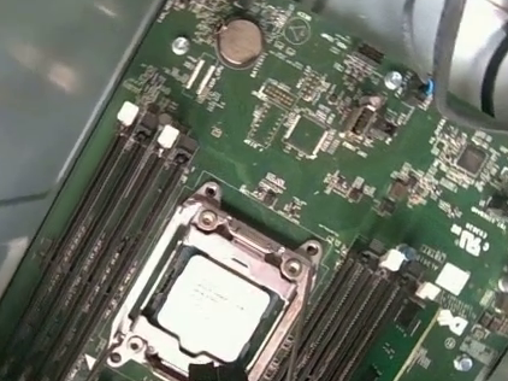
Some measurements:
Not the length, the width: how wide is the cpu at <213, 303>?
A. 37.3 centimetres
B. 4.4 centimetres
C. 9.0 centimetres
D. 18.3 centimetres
B

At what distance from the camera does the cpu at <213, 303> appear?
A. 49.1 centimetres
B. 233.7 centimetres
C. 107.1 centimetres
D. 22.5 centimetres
D

